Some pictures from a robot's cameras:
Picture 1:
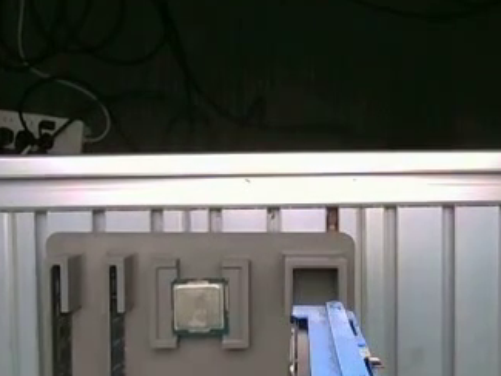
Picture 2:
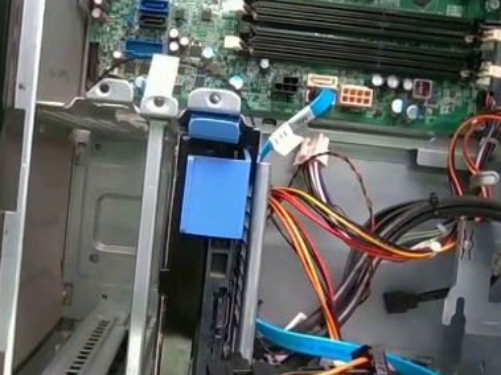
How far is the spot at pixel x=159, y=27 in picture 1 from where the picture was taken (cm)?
Around 127.3 cm
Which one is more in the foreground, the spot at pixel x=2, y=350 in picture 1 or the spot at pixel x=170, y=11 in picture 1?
The spot at pixel x=2, y=350 in picture 1
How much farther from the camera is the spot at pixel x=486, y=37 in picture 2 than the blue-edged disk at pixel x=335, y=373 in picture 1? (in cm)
14.8 cm
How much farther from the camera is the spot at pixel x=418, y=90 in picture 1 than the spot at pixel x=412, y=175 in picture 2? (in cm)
89.6 cm
